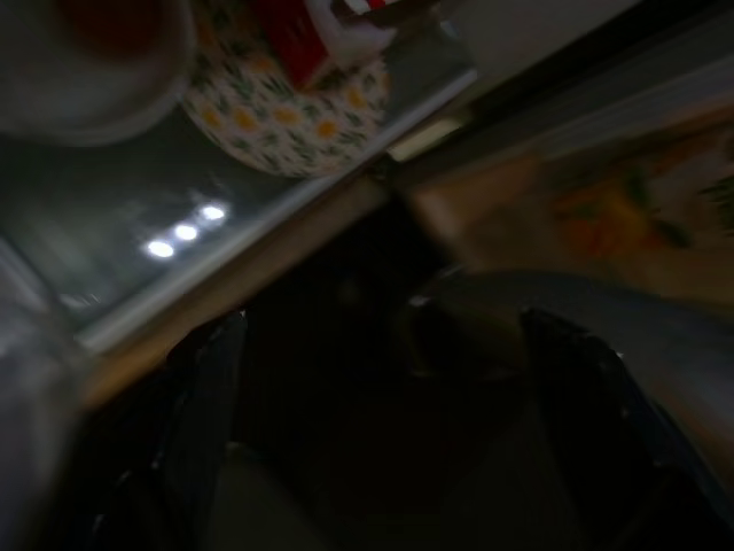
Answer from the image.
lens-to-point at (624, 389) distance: 75 mm
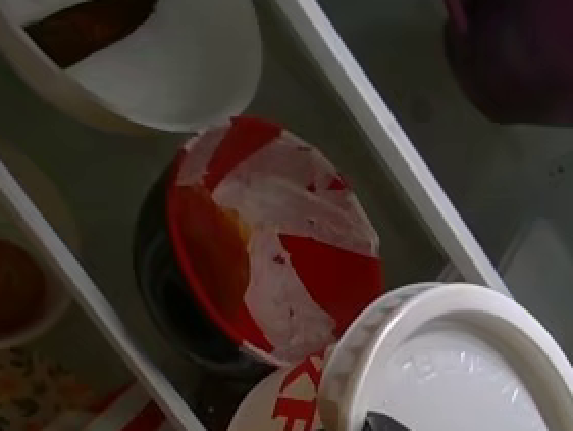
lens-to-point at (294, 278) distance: 419 mm
